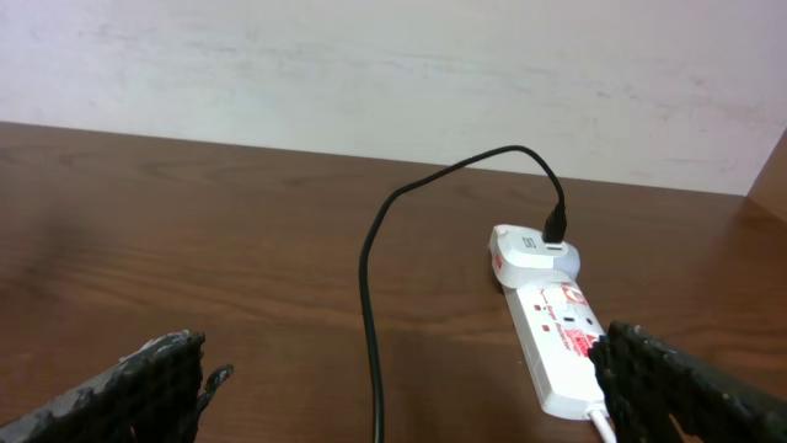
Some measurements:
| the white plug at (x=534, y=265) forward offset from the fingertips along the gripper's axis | 22.1 centimeters |
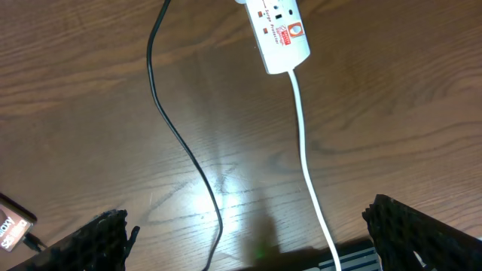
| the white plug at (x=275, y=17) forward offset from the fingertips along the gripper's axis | 28.9 centimeters |
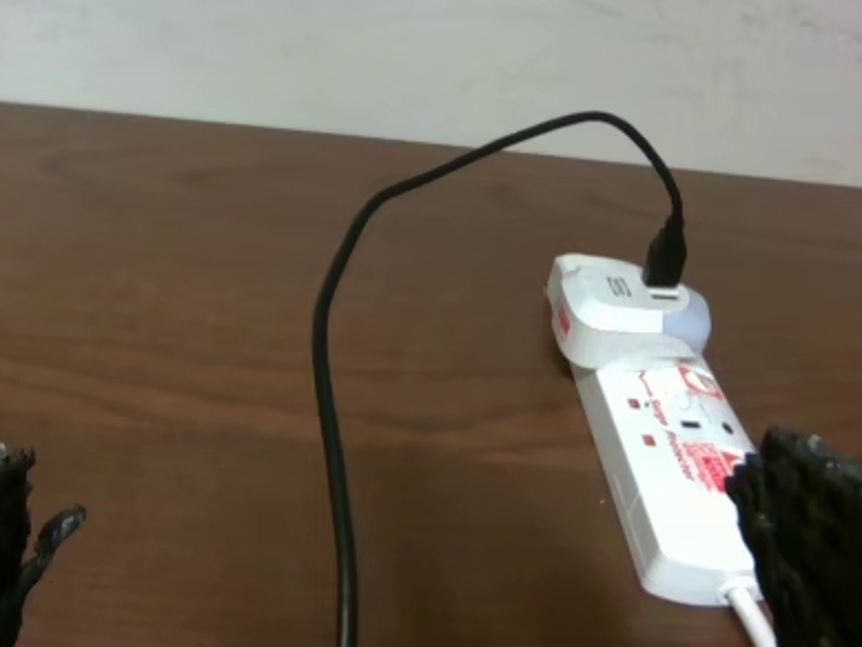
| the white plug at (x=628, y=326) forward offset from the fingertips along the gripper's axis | 22.1 centimeters |
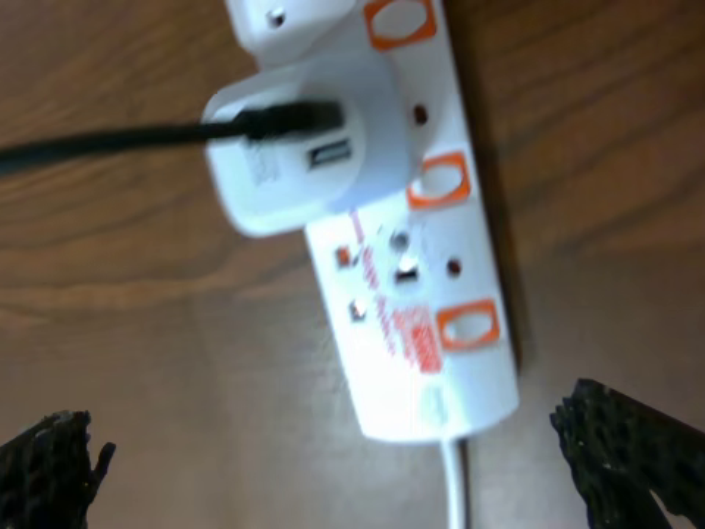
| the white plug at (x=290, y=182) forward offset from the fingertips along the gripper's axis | 7.3 centimeters |
